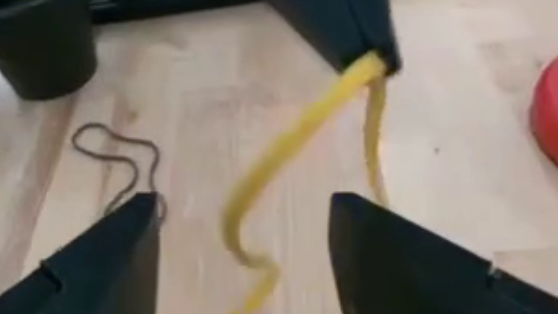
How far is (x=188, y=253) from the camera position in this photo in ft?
1.219

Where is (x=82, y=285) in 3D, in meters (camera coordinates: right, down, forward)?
(-0.023, 0.015, 0.068)

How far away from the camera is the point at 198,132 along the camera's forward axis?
45.3cm

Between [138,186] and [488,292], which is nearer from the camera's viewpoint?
[488,292]

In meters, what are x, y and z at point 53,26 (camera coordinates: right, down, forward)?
(-0.182, -0.104, 0.458)

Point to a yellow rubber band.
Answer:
[240, 209]

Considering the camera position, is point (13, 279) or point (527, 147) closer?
point (13, 279)

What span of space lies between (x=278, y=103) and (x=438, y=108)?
0.114m

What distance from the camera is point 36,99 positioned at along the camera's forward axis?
508mm

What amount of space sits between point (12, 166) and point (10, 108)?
0.269 feet

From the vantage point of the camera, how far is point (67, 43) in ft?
1.569

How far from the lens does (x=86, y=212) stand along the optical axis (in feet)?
1.328

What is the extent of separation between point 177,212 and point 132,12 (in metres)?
0.273

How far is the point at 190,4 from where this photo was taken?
57.9 cm

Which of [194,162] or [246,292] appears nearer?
[246,292]

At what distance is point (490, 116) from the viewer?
1.417 ft

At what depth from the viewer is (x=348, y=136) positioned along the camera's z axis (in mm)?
431

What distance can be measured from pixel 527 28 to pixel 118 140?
0.331 m
